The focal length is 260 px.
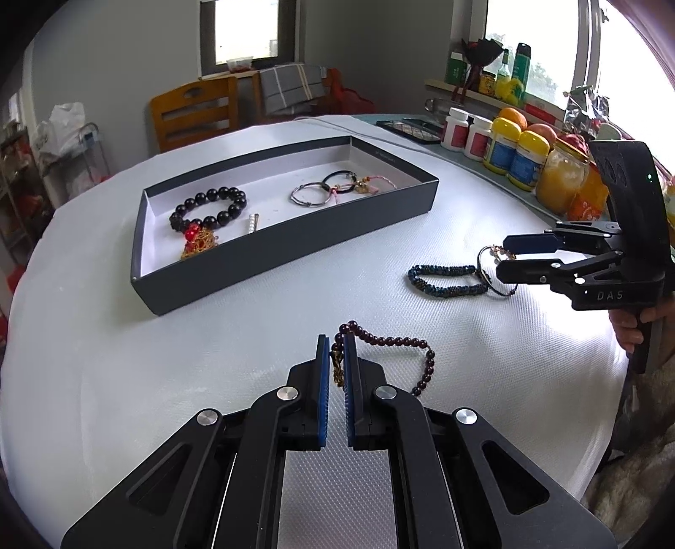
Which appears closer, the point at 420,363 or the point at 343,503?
the point at 343,503

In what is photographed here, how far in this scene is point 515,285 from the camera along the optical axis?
0.20 metres

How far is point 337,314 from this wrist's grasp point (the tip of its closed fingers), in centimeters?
4.9

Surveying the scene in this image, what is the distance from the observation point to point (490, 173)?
1.320ft

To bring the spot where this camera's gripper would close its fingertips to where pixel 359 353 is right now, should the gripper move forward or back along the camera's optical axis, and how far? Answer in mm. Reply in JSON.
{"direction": "forward", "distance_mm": 27}

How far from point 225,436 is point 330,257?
170 millimetres

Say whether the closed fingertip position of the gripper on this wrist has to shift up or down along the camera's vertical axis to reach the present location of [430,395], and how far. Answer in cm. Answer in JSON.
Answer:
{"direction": "down", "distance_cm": 3.5}

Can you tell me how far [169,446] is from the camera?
1.96 inches

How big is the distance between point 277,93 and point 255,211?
102.7 centimetres

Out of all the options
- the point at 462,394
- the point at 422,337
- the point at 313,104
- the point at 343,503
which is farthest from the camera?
the point at 313,104

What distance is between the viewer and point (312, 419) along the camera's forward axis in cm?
7.1

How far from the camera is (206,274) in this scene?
0.17 meters

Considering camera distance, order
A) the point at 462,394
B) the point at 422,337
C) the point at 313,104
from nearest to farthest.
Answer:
the point at 462,394, the point at 422,337, the point at 313,104

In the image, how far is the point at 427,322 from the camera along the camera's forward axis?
175mm

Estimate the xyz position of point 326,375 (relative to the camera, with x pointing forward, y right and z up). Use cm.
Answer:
(9.2, -0.4, -3.6)

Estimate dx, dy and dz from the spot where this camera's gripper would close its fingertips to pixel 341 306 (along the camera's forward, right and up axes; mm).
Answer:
(52, 3, 16)

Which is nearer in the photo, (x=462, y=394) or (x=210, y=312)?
(x=462, y=394)

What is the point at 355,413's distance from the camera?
0.07 metres

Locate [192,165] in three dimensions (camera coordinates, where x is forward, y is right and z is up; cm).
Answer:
(36.8, -25.1, 19.7)

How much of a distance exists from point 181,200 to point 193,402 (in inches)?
9.52

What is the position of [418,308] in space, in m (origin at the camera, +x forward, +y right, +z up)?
(0.184, 0.060, -0.021)

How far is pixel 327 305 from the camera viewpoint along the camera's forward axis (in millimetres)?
182

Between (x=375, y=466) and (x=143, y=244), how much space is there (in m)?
0.24

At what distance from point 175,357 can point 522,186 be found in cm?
54.9

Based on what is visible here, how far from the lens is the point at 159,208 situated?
9.95 inches

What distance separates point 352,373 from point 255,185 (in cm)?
28.2

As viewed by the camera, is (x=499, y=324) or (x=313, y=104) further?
(x=313, y=104)
